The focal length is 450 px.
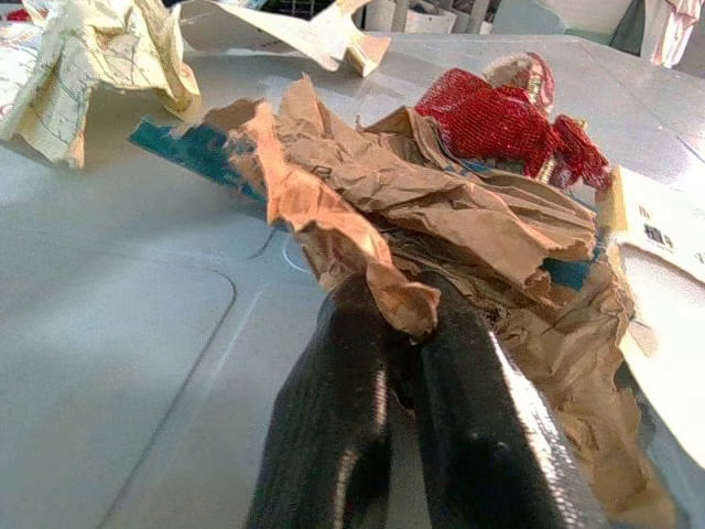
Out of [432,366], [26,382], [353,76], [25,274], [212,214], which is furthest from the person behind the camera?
[353,76]

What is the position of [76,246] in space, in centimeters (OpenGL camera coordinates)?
(-7.5, 0.4, -12.4)

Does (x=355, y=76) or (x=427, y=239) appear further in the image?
(x=355, y=76)

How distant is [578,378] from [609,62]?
21.73 inches

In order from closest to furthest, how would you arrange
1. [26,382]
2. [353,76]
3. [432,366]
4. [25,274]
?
[432,366]
[26,382]
[25,274]
[353,76]

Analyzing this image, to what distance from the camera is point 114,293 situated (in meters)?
0.11

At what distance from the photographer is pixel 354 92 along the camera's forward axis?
29.1 centimetres

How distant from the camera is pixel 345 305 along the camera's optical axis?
7.2 cm

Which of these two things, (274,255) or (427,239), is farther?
(274,255)

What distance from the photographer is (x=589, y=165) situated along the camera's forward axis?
0.17 metres

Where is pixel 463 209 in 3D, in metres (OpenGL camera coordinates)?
(0.026, 0.011, -0.104)

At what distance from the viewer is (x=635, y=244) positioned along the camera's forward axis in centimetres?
16.4

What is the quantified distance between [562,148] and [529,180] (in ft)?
0.17

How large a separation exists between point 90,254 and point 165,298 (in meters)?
0.03

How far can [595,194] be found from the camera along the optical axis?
0.622ft

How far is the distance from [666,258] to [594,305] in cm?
8.5

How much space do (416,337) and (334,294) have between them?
0.054 feet

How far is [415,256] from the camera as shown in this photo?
10.4 cm

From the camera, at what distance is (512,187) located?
4.86 inches

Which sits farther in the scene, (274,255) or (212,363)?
(274,255)

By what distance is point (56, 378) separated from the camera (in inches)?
3.62

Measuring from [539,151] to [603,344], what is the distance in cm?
8.8

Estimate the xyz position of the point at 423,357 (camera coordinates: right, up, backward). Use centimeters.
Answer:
(1.1, -1.5, -6.8)
